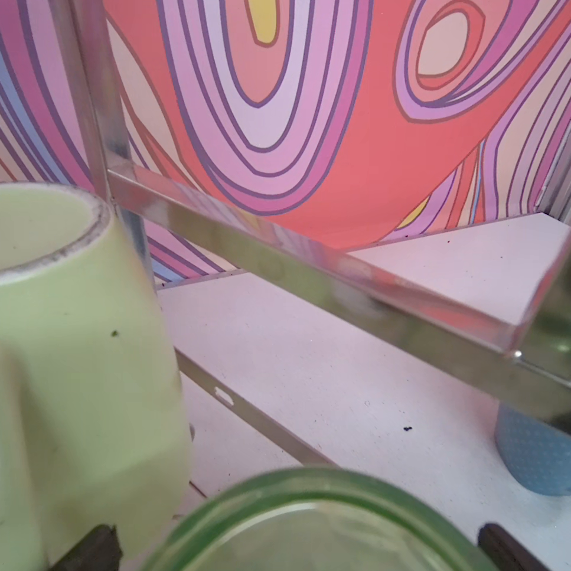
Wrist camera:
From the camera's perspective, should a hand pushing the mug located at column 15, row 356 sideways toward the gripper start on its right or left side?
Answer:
Left
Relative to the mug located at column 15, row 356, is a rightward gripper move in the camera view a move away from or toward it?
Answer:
Away from
